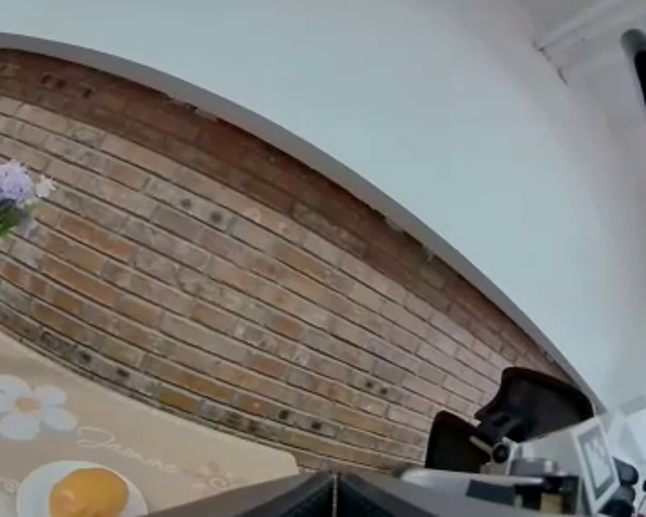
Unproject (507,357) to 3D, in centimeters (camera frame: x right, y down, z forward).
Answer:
(79.9, 38.4, 97.7)

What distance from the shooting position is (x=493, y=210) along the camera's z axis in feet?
2.723

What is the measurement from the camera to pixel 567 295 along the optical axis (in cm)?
95.6

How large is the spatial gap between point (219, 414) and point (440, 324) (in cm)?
76.5

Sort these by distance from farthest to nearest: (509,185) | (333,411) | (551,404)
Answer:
(509,185), (333,411), (551,404)

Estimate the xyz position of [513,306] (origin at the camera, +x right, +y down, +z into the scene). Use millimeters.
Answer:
(680, 139, 850)

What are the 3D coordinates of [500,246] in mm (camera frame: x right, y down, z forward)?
(580, -65, 826)

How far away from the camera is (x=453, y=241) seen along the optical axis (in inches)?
29.97

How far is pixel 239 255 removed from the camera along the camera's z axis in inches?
28.04

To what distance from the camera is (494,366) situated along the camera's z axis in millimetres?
949

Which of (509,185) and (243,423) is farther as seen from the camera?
(509,185)

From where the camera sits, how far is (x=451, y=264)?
0.846 metres

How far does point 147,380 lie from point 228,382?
8.60 inches

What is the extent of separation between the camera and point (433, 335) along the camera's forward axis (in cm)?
86.4

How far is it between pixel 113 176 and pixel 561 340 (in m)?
1.719

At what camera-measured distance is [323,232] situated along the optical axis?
786mm

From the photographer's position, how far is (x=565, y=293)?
95.4 cm

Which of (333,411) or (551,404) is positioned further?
(333,411)

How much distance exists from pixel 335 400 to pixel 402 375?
24.4 centimetres

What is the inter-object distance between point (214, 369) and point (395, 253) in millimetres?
628

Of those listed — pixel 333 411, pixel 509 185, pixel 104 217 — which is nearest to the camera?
pixel 104 217

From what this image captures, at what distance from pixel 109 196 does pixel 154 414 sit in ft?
1.831

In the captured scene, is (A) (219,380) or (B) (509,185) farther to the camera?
(B) (509,185)
